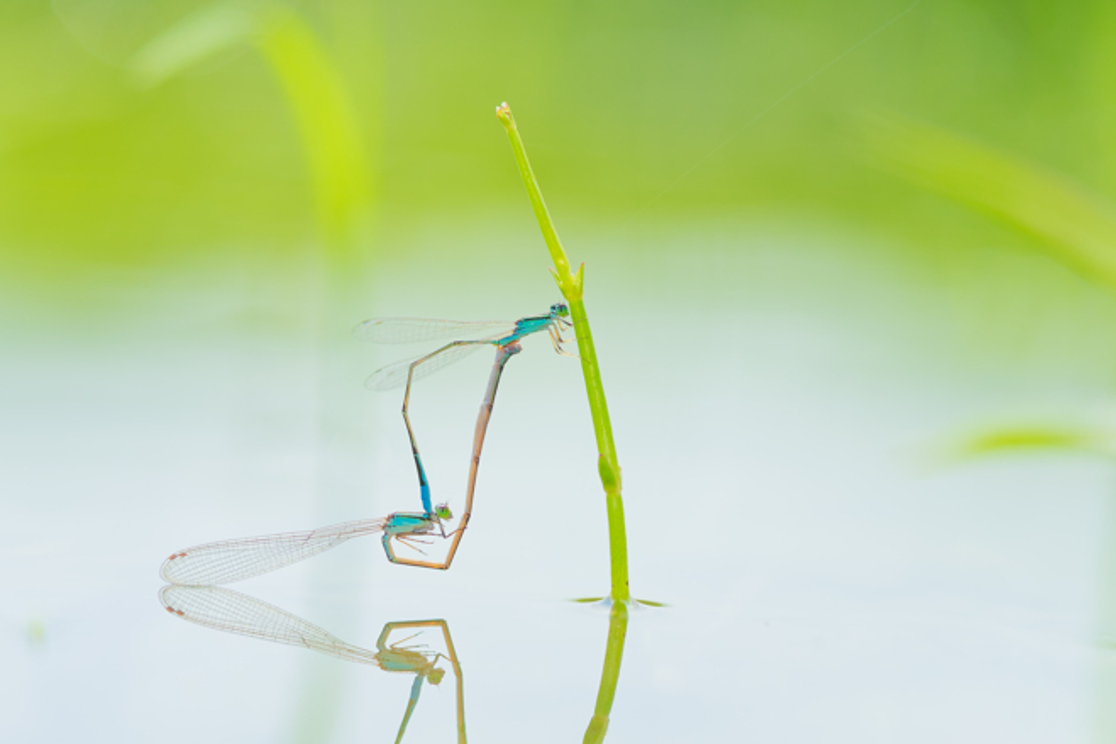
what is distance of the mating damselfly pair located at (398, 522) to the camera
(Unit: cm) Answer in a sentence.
The mating damselfly pair located at (398, 522) sits 10.1 centimetres from the camera.
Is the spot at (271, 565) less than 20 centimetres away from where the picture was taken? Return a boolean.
True
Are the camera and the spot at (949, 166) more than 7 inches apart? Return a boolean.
False
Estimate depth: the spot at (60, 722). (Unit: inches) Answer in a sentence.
The z-distance from the camera to the spot at (60, 722) is 2.9 inches.
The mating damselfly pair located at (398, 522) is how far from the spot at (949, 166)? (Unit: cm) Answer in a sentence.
The mating damselfly pair located at (398, 522) lies at a distance from the spot at (949, 166) of about 4.7 centimetres.
